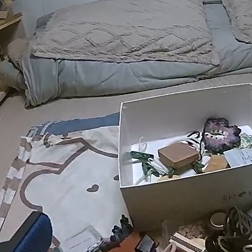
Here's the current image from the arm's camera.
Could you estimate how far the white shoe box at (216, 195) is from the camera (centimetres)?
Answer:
39.0 cm.
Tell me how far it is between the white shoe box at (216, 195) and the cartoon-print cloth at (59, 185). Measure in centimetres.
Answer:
33.3 cm.
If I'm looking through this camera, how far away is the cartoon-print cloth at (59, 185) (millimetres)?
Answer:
529 mm.
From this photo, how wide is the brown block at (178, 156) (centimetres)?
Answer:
7.8 cm.
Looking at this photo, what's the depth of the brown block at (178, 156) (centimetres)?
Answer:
53.1 cm.
